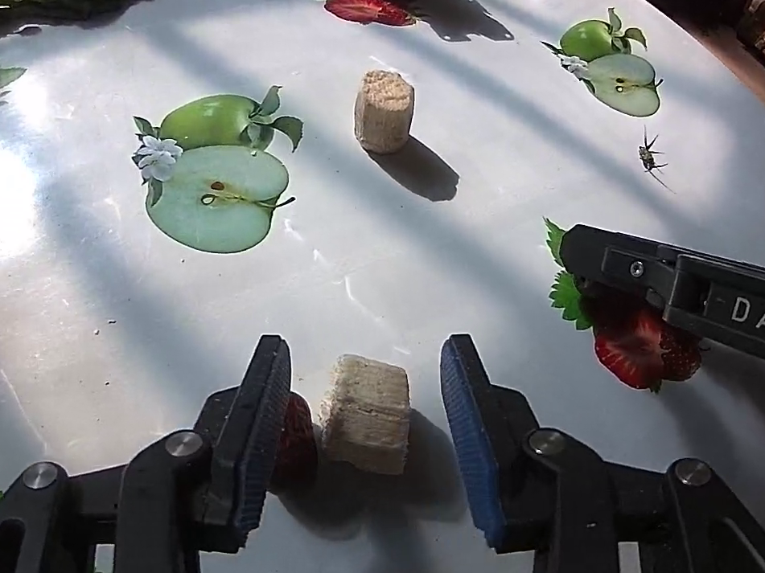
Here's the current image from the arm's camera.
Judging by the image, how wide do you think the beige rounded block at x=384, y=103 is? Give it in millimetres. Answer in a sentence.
The beige rounded block at x=384, y=103 is roughly 24 millimetres across.

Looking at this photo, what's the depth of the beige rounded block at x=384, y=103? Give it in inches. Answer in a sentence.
In this image, the depth of the beige rounded block at x=384, y=103 is roughly 7.9 inches.

